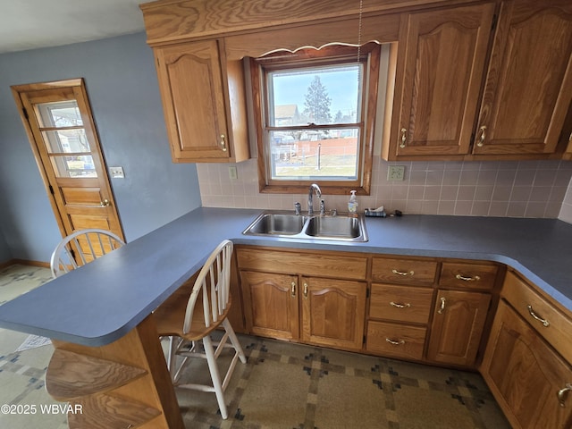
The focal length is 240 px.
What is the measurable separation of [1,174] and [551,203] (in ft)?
16.7

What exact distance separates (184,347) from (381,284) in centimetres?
149

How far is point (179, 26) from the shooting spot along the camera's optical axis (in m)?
1.41

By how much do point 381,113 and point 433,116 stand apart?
15.8 inches

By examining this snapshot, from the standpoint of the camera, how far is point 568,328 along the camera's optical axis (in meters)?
0.86

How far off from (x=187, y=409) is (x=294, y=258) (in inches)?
41.3

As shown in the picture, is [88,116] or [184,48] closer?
[184,48]

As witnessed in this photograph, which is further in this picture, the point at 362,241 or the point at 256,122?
the point at 256,122

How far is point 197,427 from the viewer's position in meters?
1.26

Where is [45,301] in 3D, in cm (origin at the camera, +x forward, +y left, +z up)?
(93, 95, -34)

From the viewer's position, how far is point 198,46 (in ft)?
4.71

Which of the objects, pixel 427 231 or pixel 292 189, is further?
pixel 292 189

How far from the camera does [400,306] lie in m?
1.40

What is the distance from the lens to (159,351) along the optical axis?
3.36 ft

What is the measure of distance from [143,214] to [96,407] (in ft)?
5.59

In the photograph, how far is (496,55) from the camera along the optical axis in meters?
1.16

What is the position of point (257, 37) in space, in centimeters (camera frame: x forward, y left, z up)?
(137, 16, 102)

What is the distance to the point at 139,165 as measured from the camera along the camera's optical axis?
226 centimetres

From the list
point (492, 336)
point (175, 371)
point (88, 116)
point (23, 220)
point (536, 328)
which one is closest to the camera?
point (536, 328)

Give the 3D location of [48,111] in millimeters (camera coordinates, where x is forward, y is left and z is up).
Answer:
(2361, 2371, 1031)

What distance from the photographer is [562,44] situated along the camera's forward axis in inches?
43.1

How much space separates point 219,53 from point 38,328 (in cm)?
156

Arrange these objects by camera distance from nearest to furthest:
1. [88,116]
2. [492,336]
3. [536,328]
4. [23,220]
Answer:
[536,328], [492,336], [88,116], [23,220]
